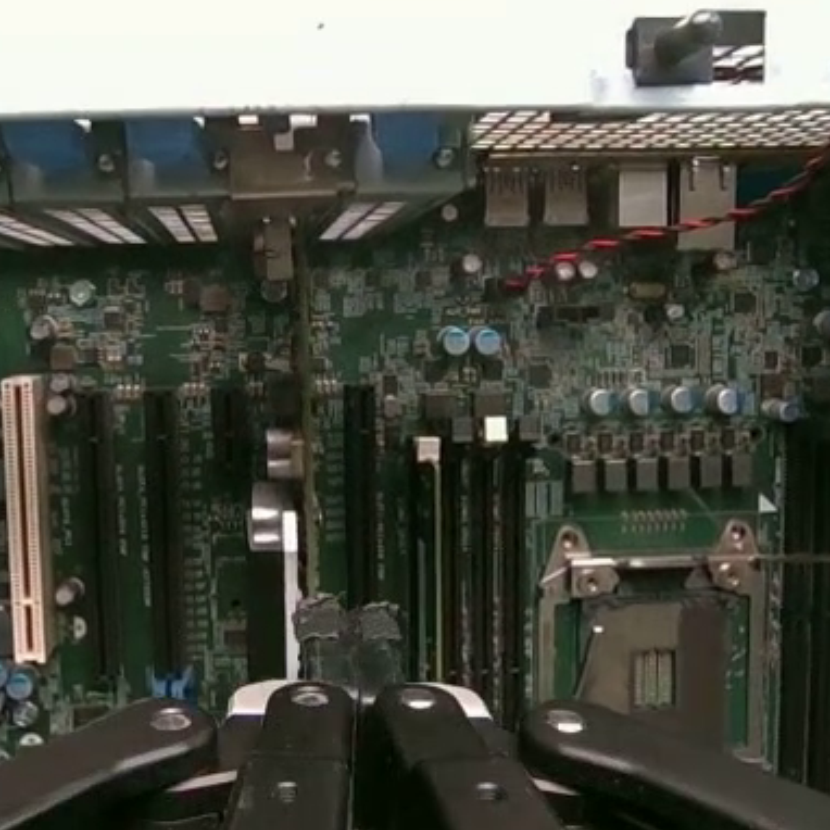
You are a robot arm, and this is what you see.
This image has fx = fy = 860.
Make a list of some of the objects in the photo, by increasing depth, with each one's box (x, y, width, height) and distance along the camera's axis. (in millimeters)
- white PCI slot: [0, 376, 54, 287], 251 mm
- black RAM slot: [85, 391, 37, 289], 258 mm
- black RAM slot: [404, 445, 37, 235], 260 mm
- blue capacitor: [439, 326, 32, 30], 260 mm
- blue capacitor: [471, 326, 33, 30], 261 mm
- black RAM slot: [343, 385, 37, 223], 261 mm
- blue capacitor: [4, 667, 33, 35], 261 mm
- black RAM slot: [143, 391, 42, 285], 263 mm
- black RAM slot: [500, 445, 28, 283], 269 mm
- black RAM slot: [437, 443, 30, 239], 270 mm
- black RAM slot: [778, 424, 39, 358], 276 mm

